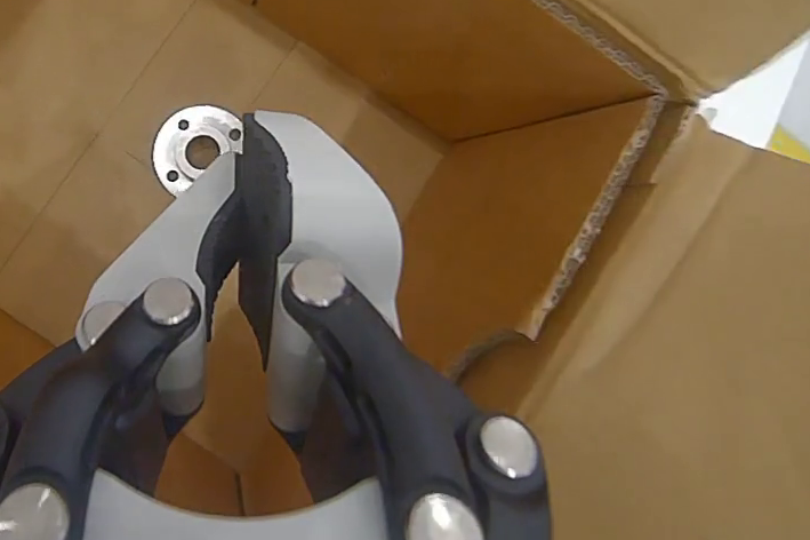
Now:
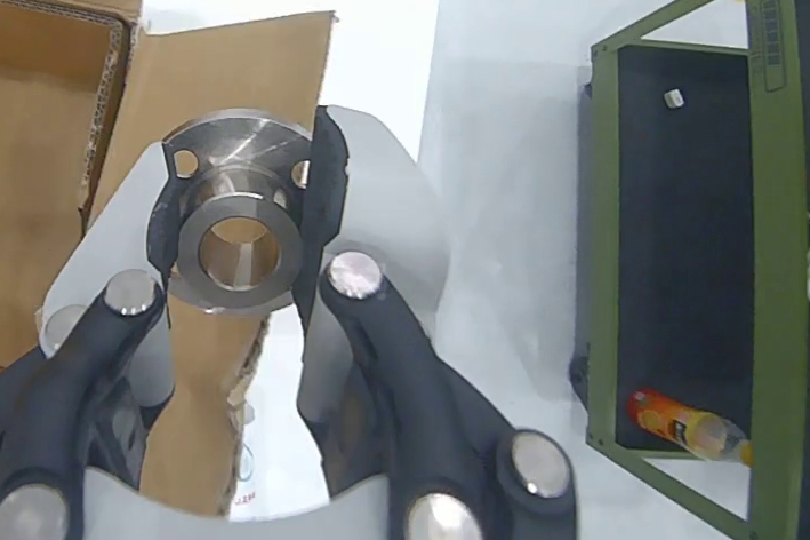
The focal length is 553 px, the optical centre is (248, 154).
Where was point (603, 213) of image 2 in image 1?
hidden
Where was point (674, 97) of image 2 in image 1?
hidden
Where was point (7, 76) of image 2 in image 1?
[259, 28]
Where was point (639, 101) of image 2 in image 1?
hidden
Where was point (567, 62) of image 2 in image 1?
hidden
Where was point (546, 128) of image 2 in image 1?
hidden
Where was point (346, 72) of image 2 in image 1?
hidden
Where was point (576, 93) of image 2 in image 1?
hidden
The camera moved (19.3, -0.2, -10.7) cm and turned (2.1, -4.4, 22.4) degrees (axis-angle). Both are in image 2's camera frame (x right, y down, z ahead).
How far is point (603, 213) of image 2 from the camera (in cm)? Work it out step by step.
Match in image 1: hidden, so can't triangulate
Depth ≈ 85.8 cm
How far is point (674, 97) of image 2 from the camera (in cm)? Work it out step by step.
Match in image 1: hidden, so can't triangulate
Depth ≈ 89.8 cm
